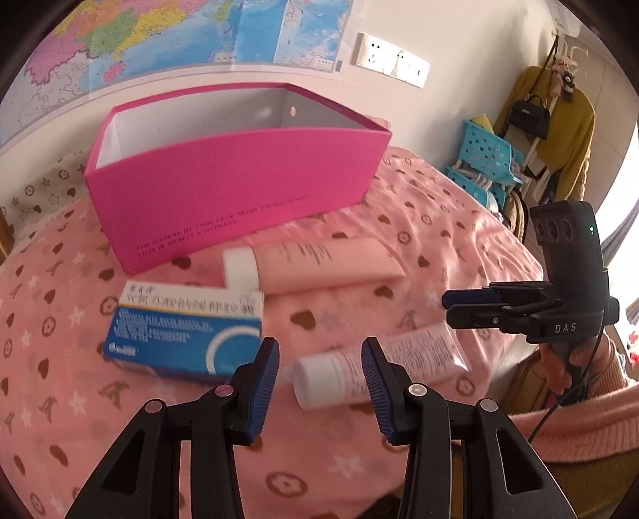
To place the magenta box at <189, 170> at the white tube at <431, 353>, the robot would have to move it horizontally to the right in the image.
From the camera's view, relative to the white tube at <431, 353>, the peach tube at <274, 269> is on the left.
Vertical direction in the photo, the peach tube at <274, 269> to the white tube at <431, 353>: down.
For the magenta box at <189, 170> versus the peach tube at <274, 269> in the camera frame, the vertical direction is up.
